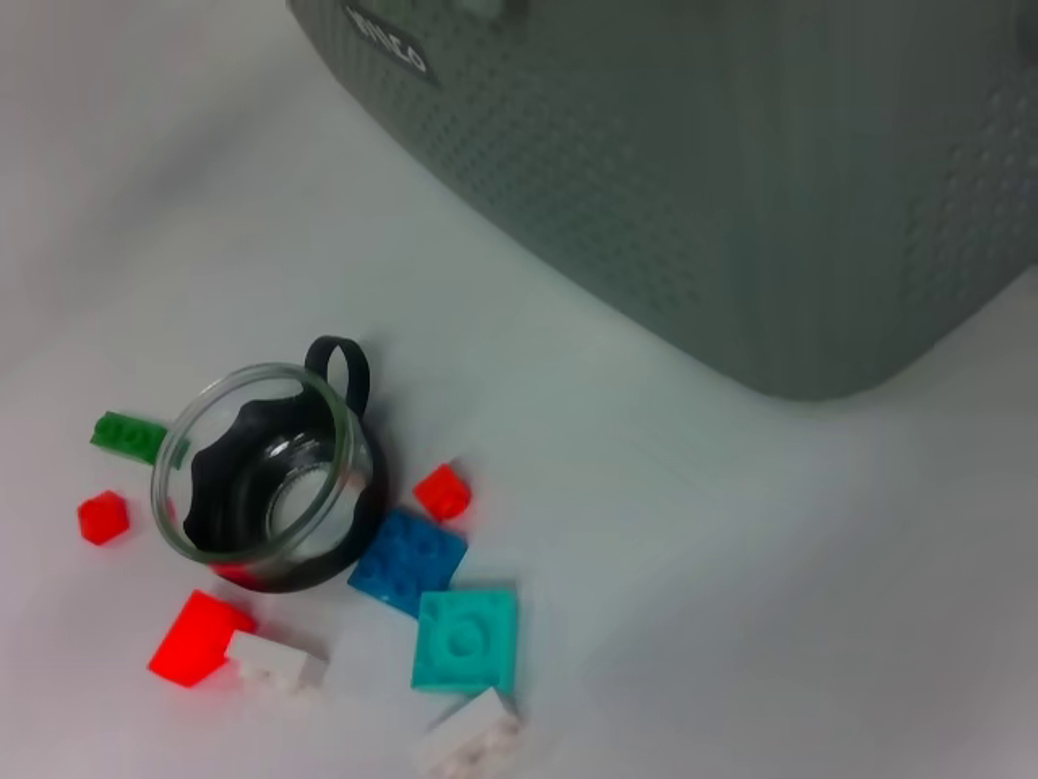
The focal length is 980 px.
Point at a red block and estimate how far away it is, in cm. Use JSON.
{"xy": [192, 648], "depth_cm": 34.9}
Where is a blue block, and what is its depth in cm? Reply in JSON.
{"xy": [412, 559], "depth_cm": 34.3}
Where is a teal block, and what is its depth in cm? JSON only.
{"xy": [466, 625], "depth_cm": 32.4}
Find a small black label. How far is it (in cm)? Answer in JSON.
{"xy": [380, 33], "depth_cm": 32.9}
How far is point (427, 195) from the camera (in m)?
0.434
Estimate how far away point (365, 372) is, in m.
0.387
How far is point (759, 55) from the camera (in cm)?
18.8
